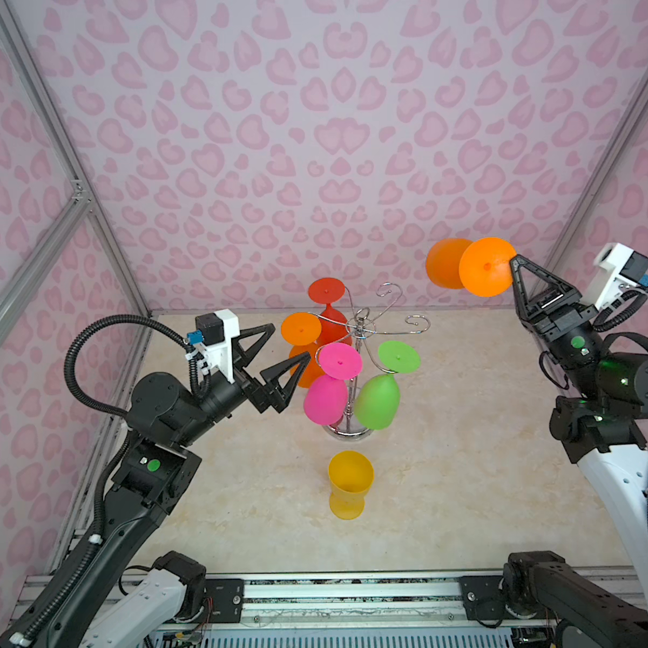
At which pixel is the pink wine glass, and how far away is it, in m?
(340, 363), 0.689 m
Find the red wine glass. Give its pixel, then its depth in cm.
(328, 291), 81.5 cm
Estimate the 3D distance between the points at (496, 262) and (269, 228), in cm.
67.4
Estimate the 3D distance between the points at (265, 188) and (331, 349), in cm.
49.7
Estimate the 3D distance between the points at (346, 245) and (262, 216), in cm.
23.7
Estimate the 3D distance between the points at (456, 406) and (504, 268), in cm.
57.3
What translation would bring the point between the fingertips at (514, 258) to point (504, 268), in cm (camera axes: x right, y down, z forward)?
-1.2, 1.2, 0.4
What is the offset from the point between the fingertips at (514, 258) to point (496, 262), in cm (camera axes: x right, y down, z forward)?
-2.2, 0.5, 0.3
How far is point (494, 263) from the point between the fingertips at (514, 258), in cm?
2.5
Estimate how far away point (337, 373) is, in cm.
67.8
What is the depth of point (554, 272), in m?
1.132
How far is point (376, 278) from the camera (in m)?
1.180
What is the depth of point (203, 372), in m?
0.513
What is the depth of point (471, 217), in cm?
102.9
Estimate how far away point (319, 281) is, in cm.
83.0
